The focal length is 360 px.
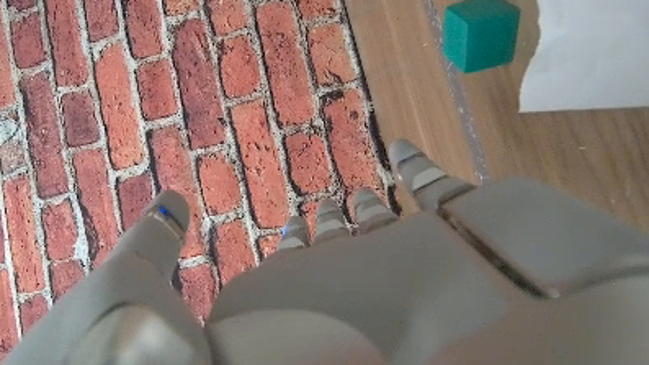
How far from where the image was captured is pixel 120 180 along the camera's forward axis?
526 mm

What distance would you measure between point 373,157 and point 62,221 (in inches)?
19.22

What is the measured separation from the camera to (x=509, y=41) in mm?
186

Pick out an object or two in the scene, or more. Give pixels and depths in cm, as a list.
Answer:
- block [481,31]: 17.9 cm

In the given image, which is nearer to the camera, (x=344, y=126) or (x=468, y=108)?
(x=468, y=108)

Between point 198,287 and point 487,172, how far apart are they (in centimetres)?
42.5

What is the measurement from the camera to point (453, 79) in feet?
0.86

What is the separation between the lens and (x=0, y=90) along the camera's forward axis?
0.53 m

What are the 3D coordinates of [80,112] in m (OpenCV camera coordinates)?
(-0.389, -0.103, 0.527)

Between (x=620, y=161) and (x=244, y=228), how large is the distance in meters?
0.44

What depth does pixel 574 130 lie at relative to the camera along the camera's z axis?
0.552ft

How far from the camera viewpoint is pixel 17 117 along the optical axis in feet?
1.74

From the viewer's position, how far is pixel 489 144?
24.1 cm

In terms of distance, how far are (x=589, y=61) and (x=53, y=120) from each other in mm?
659

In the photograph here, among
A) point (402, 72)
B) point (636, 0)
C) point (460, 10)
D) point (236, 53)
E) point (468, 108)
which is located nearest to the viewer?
point (636, 0)

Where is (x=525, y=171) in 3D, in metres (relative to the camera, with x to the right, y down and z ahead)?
(0.106, -0.007, 0.213)

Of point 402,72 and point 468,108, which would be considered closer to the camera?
point 468,108

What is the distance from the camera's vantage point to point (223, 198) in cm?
52.6
